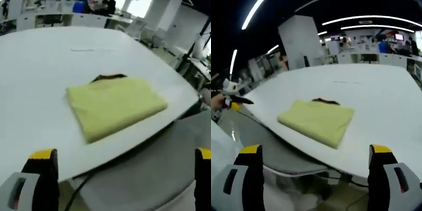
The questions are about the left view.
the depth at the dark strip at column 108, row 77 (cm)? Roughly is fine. 47 centimetres
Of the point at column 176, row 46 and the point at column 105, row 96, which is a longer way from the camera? the point at column 176, row 46
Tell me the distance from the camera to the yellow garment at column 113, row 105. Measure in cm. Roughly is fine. 38 centimetres
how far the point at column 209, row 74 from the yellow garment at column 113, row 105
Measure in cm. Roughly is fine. 97 centimetres
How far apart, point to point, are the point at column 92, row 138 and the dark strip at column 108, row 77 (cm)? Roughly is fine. 27 centimetres
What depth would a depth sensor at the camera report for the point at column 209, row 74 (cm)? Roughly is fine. 71 centimetres
